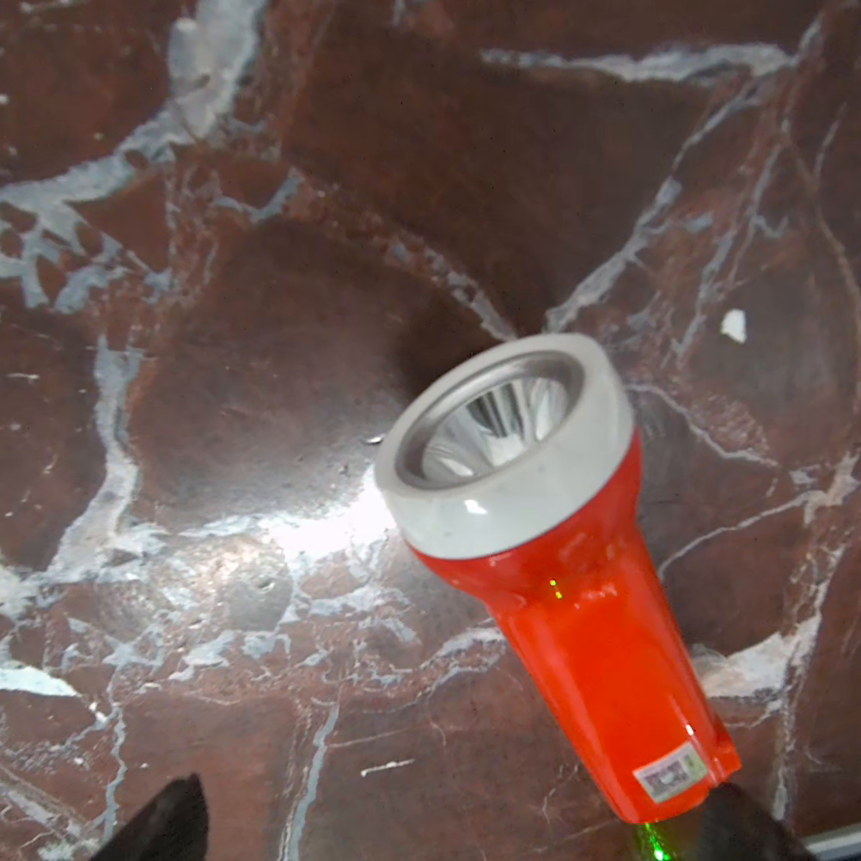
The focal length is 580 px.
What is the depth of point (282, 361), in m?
0.128
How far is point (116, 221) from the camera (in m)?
0.115
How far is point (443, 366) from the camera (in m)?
0.130
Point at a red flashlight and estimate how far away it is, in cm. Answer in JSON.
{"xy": [508, 467], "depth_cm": 9.2}
